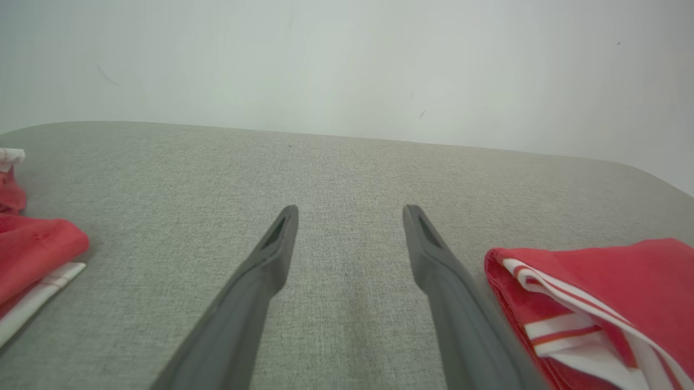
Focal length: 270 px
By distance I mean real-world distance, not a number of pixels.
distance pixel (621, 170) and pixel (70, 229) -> 66.9 centimetres
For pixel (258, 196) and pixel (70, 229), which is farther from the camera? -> pixel (258, 196)
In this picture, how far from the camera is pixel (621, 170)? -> 41.4 centimetres
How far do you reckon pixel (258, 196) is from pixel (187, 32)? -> 35.5 centimetres
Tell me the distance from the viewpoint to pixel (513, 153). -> 38.8 centimetres
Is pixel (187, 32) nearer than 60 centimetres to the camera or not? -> yes
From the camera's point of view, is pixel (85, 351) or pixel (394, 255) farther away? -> pixel (394, 255)
